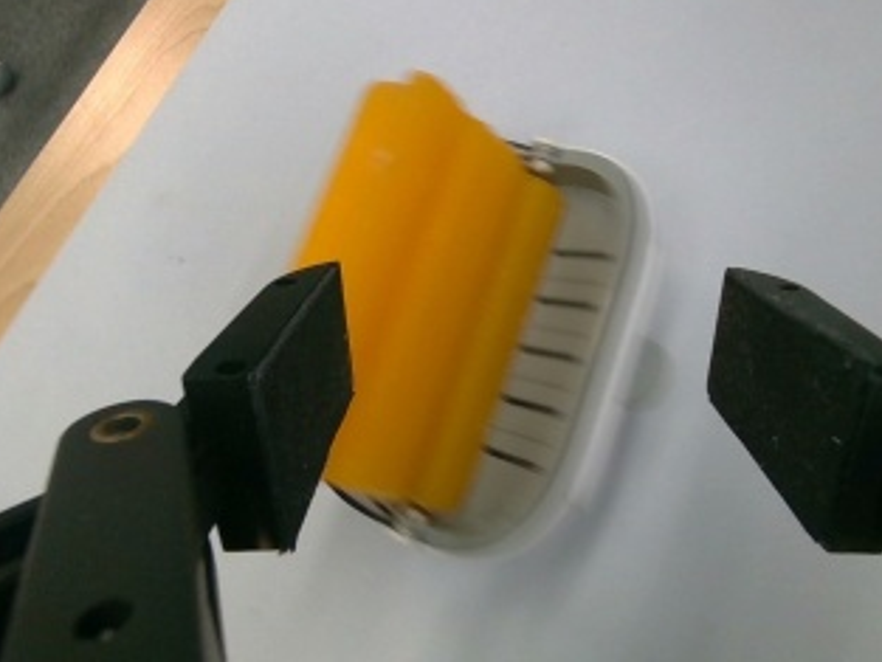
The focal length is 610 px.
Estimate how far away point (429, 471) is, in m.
0.18
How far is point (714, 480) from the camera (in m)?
0.21
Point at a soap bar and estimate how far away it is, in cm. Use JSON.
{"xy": [438, 215], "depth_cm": 18.7}
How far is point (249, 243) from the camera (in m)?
0.26
